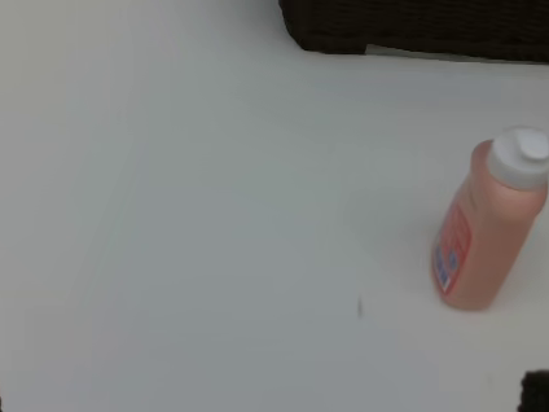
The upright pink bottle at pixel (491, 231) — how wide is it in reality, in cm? ~3.9 cm
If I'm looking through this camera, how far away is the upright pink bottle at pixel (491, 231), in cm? ~35.3 cm
